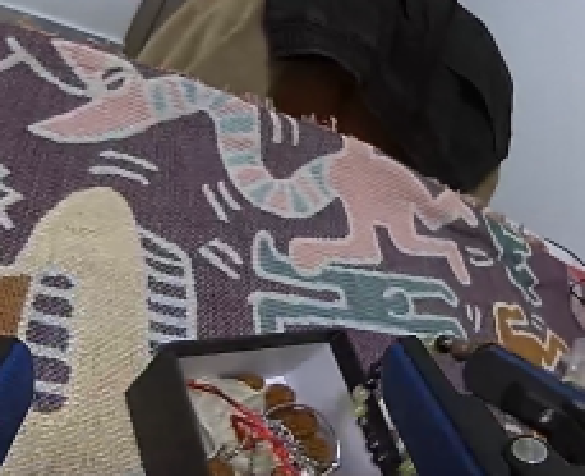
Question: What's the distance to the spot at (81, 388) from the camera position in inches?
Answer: That's 8.9 in.

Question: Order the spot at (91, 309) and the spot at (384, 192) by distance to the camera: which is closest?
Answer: Closer: the spot at (91, 309)

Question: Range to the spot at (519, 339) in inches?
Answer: It's roughly 19.6 in from the lens.

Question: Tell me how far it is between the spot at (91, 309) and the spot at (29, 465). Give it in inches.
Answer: 3.6 in or so.

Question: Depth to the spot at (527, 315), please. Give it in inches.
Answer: 21.3 in from the camera.

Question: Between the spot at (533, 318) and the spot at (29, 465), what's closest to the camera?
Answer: The closer one is the spot at (29, 465).

